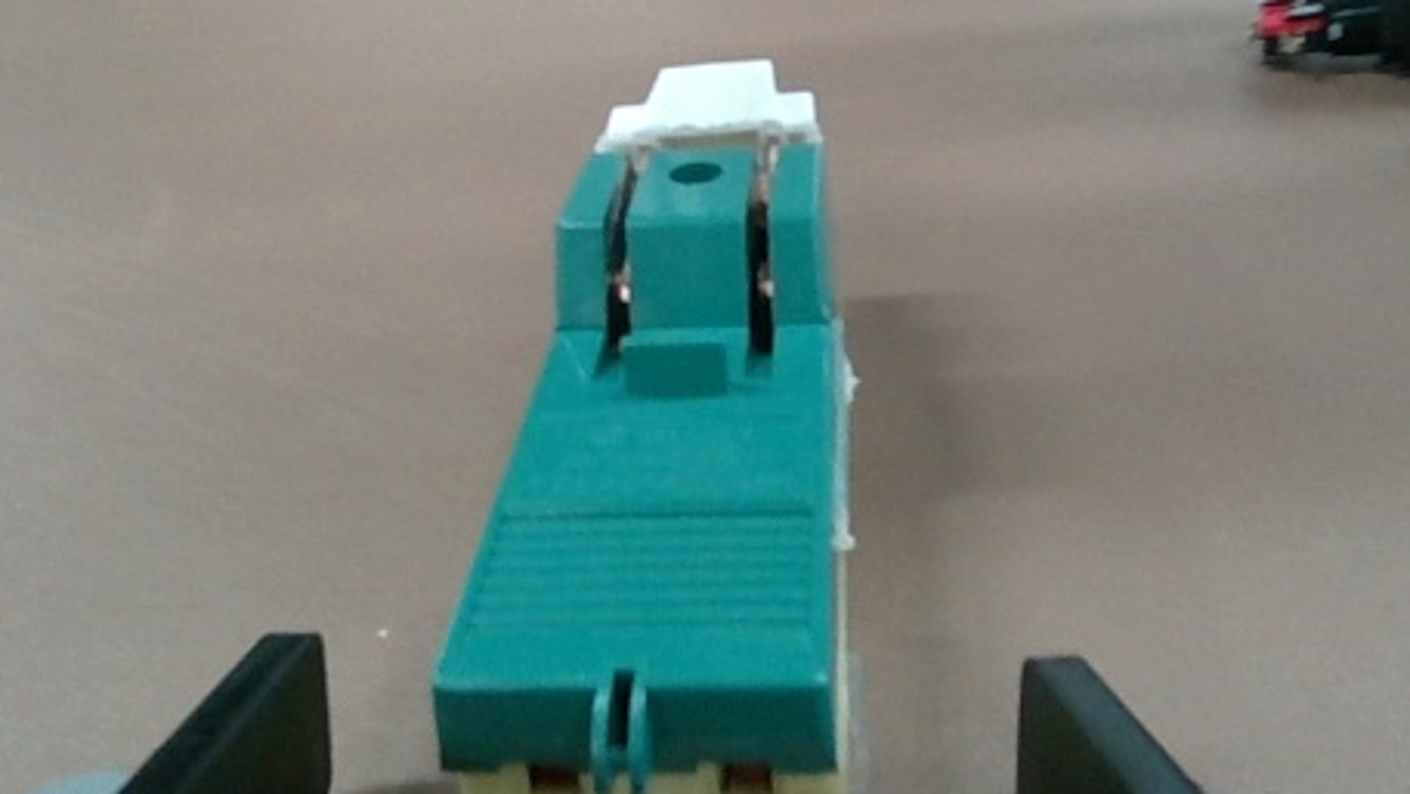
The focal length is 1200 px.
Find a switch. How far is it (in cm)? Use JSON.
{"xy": [660, 554], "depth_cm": 13.9}
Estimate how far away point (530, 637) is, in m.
0.130
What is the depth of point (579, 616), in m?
0.132
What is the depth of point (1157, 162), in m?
0.298
